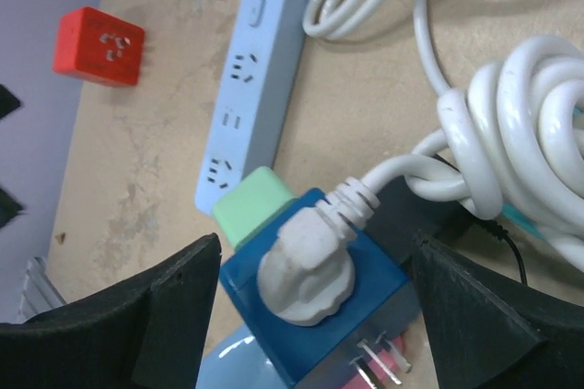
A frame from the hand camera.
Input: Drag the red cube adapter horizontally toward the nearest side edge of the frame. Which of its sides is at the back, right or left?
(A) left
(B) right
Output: (B)
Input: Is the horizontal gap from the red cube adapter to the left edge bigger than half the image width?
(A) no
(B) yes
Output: (A)
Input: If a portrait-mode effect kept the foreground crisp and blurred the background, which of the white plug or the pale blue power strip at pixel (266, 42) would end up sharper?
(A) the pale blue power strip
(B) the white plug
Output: (B)
